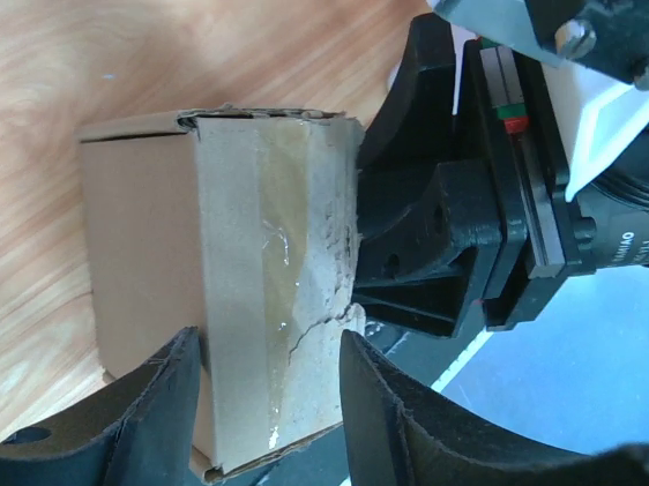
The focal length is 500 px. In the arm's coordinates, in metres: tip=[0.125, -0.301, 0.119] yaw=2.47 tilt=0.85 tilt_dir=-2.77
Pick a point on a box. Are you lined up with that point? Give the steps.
Box: pixel (219, 187)
Spot straight below the gripper: (259, 332)
Offset right in the image ~ -0.013 m
Offset up in the image ~ 0.044 m
Image right, in the arm's axes = (cos(yaw), sin(yaw)) = (cos(2.47), sin(2.47)) = (-0.783, 0.622)
Image up, in the arm's axes = (-sin(yaw), cos(yaw)) = (-0.622, -0.783)
Move = offset right * image right + offset up * image up = -0.013 * (-0.783, 0.622) + 0.044 * (-0.622, -0.783) = (-0.017, -0.043) m
Target = tip + move = (0.125, -0.301) + (-0.017, -0.043) = (0.108, -0.344) m
Distance to move = sqrt((-0.017)**2 + (-0.043)**2) = 0.046 m
Lined up (within 0.02 m)? 0.046 >= 0.02, so no
